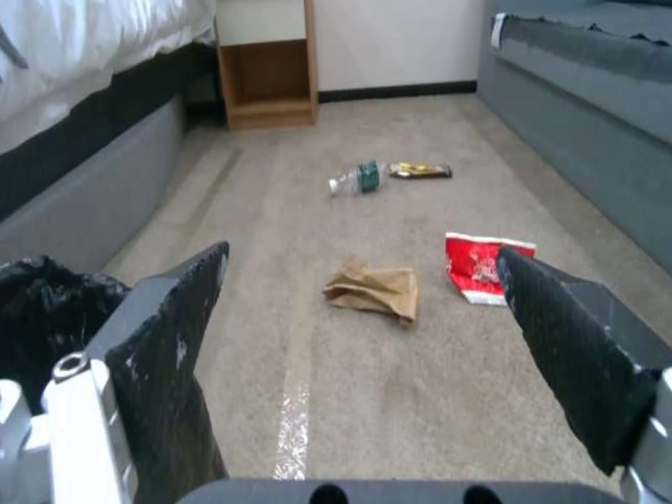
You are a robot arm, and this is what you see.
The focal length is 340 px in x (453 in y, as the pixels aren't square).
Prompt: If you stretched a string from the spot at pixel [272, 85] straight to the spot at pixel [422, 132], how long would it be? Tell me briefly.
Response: Best guess: 0.759 meters.

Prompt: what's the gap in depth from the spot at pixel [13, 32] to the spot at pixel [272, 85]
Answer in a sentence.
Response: The spot at pixel [272, 85] sits 1.129 meters further back.

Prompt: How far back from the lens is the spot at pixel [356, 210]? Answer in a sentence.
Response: I'd say 0.948 meters.

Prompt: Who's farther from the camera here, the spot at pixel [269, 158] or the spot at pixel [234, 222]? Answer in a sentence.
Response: The spot at pixel [269, 158] is further away.

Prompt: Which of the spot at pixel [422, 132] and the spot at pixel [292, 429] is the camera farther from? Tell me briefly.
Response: The spot at pixel [422, 132], I'd say.

